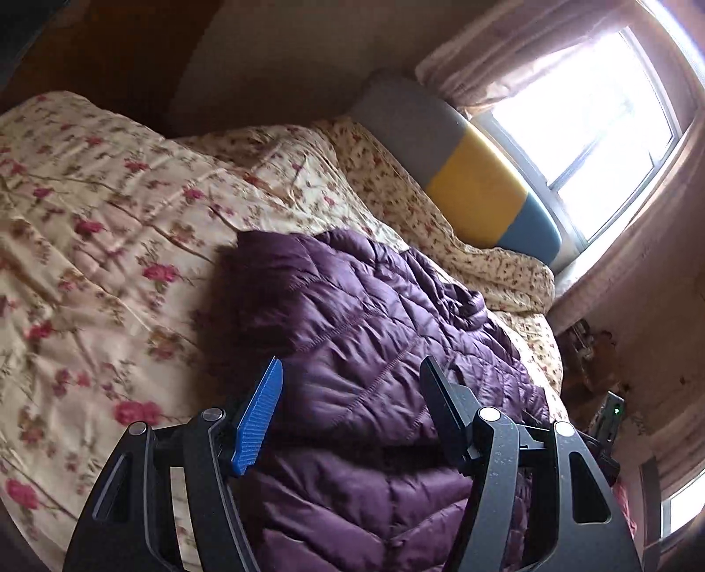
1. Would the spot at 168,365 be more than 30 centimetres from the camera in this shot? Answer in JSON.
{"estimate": false}
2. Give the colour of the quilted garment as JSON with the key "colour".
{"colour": "purple"}
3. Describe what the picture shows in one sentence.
A gripper with two black jaws, one with a blue pad, is in front of a purple quilted jacket lying on a bed with floral bedding, near a curtained window.
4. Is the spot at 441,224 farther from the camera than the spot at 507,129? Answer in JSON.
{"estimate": false}
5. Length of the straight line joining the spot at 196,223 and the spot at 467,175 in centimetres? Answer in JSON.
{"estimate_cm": 91.6}
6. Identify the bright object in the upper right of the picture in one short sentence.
It is a window with daylight coming through it.
